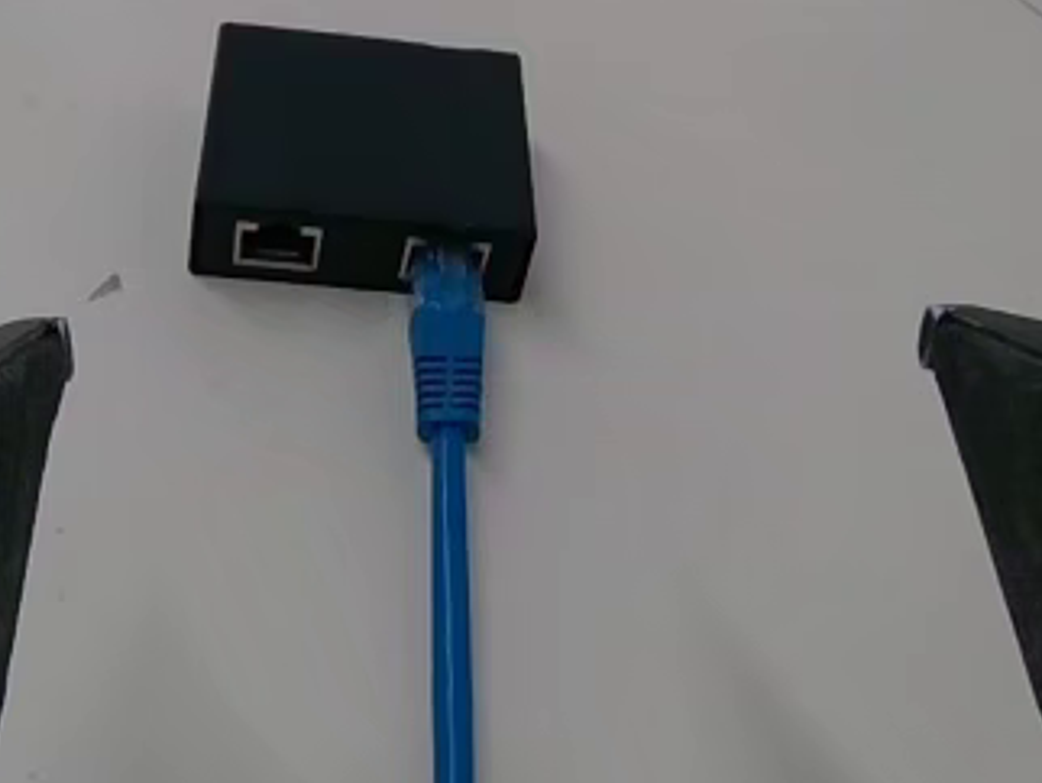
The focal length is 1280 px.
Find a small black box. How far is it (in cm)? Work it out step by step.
Position in the image: (357, 150)
Edge pixels: (204, 147), (532, 182)
Size in the image = sqrt((532 - 204)^2 + (182 - 147)^2) = 330 px
True size: about 5.4 cm
Distance from the camera = focal length * true size / size in the image = 1280 * 5.4 / 330 = 20.9 cm
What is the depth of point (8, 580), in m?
0.087
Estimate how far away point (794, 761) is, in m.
0.169
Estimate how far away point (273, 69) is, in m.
0.221
